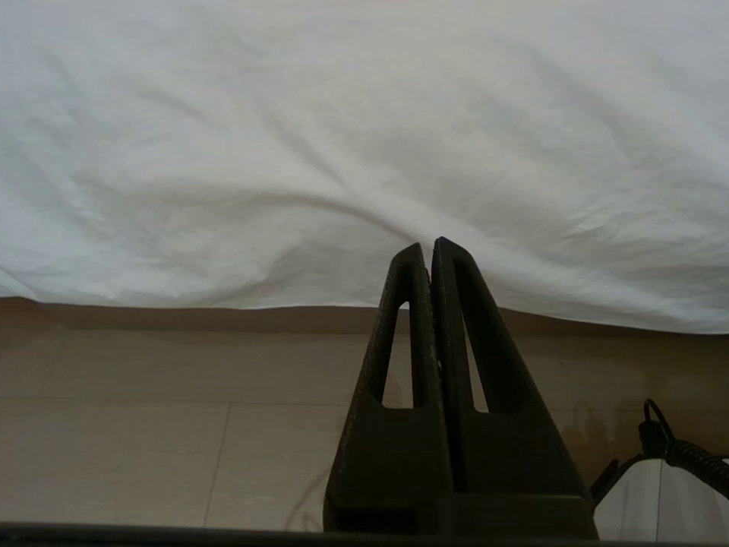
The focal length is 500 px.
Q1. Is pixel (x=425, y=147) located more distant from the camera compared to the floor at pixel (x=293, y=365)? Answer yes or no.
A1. no

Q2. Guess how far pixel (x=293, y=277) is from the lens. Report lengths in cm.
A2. 42.1 centimeters

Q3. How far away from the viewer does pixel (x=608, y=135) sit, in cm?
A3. 34.6 centimeters

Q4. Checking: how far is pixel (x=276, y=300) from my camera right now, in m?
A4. 0.443 meters

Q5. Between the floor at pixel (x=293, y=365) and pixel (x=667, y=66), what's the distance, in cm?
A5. 66.4 centimeters

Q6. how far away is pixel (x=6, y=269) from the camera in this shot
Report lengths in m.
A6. 0.410 meters

